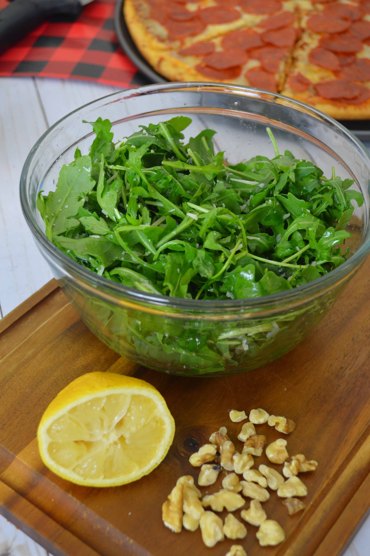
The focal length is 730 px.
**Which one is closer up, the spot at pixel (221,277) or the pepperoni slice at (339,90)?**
the spot at pixel (221,277)

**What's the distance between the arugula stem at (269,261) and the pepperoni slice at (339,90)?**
32.7 centimeters

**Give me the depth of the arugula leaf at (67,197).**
40.9 centimeters

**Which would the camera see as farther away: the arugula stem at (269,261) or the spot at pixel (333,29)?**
the spot at pixel (333,29)

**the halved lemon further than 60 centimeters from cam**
no

